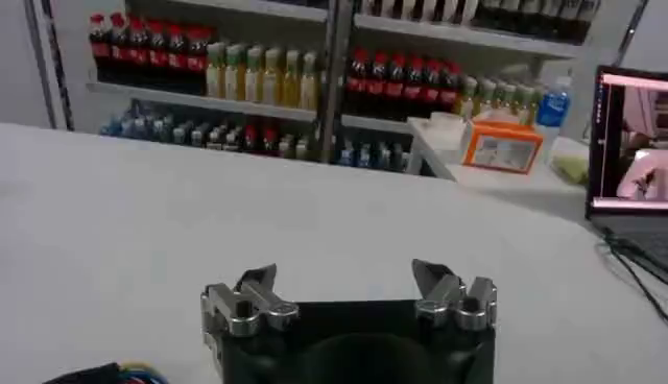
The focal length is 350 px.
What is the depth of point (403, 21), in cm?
123.1
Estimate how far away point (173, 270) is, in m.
0.33
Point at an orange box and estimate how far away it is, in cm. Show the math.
Position in the image: (502, 144)
Edge pixels: (462, 140), (537, 151)
Size in pixels = √((537 − 462)² + (151 − 140)²) = 76 px
Actual size ≈ 15.6 cm
Distance from the camera = focal length × actual size ÷ size in pixels = 350 × 15.6 ÷ 76 = 71.8 cm
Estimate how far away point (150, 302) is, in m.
0.29
